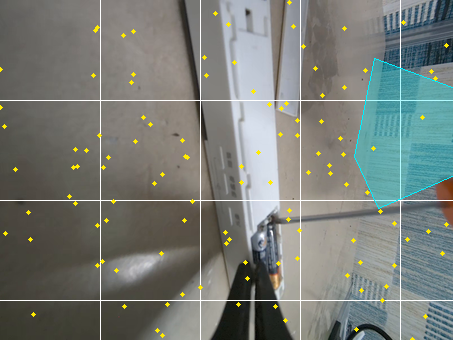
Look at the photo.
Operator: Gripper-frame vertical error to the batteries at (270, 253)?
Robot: Up 0.7 cm.
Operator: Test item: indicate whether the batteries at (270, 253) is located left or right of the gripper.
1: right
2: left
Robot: 1
